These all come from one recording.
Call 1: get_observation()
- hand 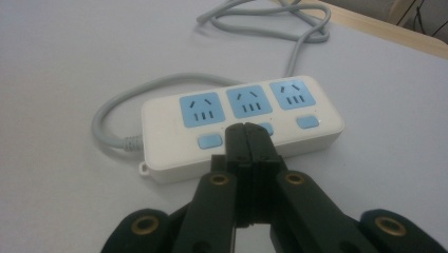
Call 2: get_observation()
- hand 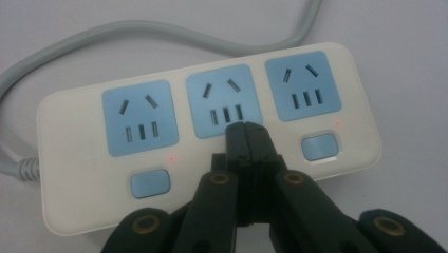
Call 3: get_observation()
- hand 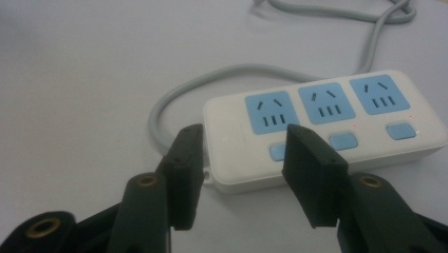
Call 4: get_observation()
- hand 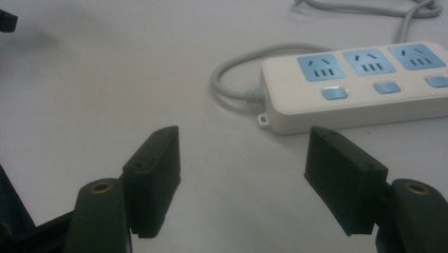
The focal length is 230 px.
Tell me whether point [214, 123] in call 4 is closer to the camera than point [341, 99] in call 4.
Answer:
No
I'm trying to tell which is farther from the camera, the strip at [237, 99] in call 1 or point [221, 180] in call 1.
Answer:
The strip at [237, 99] in call 1
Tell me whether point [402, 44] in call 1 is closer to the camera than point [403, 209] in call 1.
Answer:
No
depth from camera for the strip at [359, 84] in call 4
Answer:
About 18.4 centimetres
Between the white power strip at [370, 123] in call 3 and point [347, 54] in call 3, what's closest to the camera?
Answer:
The white power strip at [370, 123] in call 3
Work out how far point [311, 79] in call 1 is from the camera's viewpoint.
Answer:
About 22.2 centimetres
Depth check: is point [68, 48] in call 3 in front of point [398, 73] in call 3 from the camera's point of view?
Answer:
No
